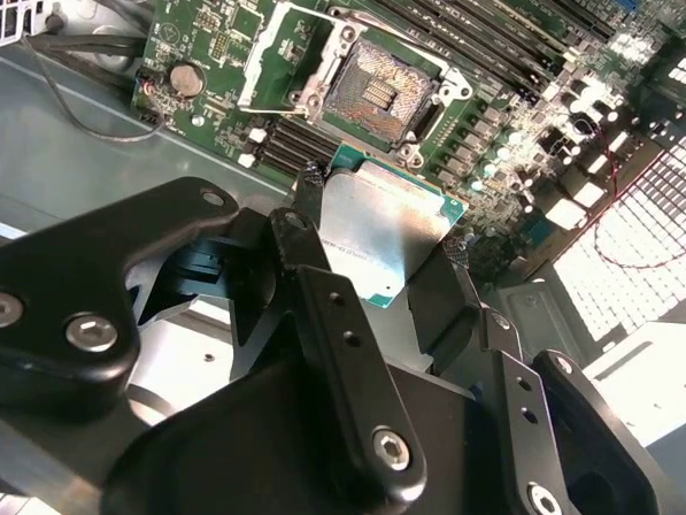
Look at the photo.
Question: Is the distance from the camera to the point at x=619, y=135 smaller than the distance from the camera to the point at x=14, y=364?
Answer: No

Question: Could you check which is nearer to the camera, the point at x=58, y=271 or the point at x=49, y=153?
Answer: The point at x=58, y=271

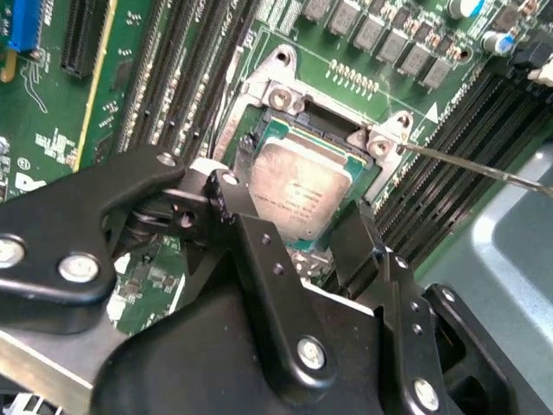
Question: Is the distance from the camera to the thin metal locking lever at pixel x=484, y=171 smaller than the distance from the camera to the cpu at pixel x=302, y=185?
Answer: Yes

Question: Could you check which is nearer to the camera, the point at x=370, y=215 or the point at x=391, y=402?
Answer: The point at x=391, y=402

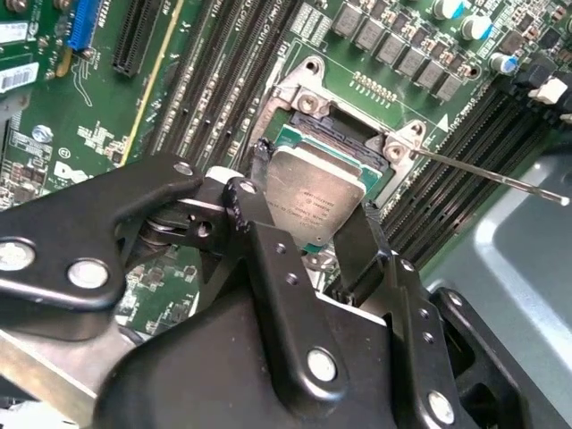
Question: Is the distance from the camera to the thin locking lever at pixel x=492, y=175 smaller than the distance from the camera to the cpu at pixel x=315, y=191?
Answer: Yes

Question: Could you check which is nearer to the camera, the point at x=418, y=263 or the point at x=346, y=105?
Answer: The point at x=346, y=105

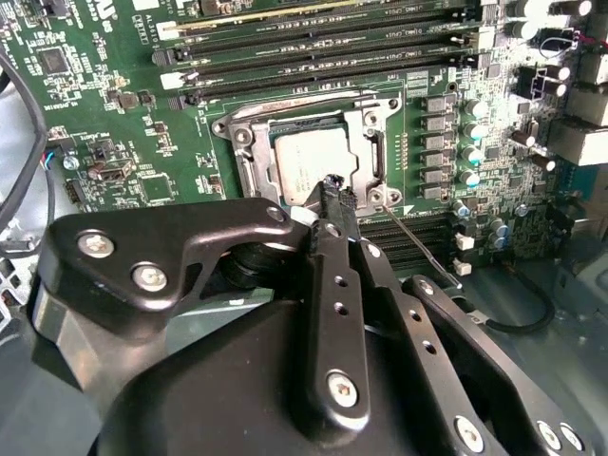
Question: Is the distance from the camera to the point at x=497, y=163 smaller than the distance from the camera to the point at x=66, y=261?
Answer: No

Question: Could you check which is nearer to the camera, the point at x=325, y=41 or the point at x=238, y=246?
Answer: The point at x=238, y=246

